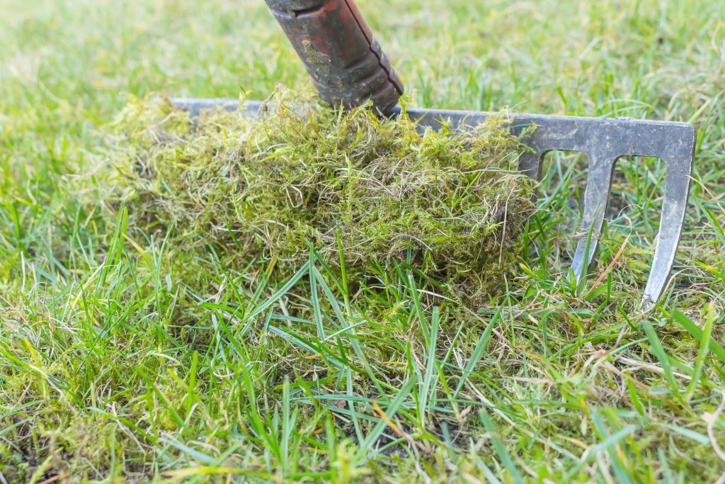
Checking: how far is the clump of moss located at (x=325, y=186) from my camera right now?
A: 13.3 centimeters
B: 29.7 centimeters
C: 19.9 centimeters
B: 29.7 centimeters
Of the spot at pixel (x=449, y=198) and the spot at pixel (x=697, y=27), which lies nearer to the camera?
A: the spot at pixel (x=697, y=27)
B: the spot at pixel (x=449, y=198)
B: the spot at pixel (x=449, y=198)
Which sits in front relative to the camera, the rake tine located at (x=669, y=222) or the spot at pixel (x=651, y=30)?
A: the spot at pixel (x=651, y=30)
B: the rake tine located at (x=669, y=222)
B: the rake tine located at (x=669, y=222)
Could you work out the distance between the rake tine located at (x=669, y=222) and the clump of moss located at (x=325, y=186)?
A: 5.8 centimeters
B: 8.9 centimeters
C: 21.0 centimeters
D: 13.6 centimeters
D: 13.6 centimeters
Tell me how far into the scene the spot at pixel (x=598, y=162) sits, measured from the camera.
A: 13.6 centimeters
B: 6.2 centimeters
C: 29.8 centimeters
C: 29.8 centimeters
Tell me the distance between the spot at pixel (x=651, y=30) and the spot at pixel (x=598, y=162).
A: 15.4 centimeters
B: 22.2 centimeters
A: 15.4 centimeters
